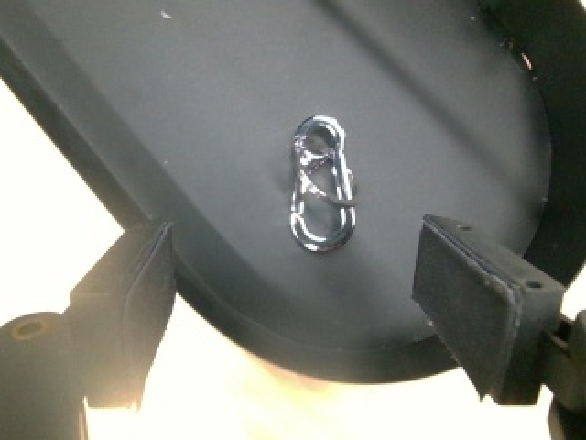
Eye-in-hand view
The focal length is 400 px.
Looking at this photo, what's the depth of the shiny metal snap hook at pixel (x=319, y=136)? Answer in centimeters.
15.1cm.
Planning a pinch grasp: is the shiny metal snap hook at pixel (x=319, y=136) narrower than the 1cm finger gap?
no
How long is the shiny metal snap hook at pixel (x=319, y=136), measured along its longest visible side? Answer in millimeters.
around 51mm
